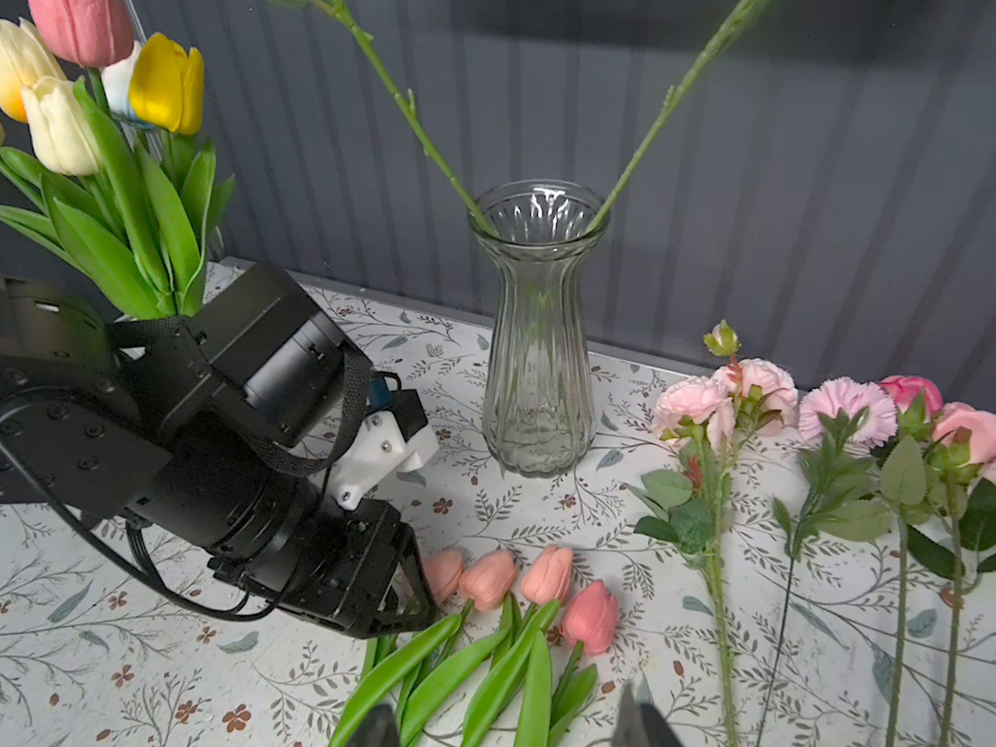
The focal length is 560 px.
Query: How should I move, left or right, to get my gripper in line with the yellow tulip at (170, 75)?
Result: left
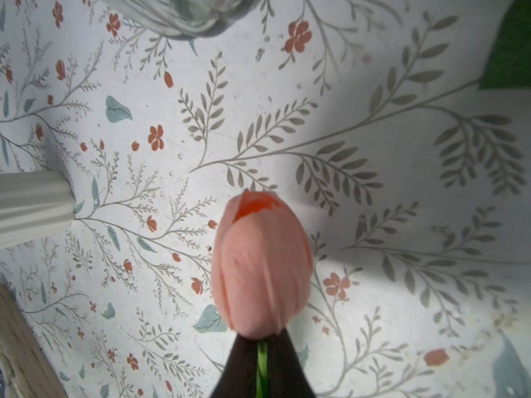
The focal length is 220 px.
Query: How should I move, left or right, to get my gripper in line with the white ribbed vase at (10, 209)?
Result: left
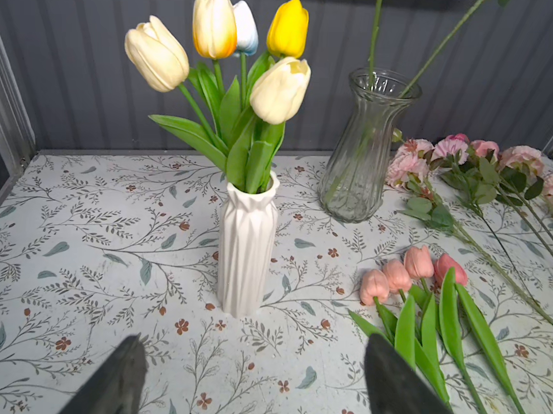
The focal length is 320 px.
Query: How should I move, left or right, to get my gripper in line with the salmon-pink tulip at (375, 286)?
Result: right
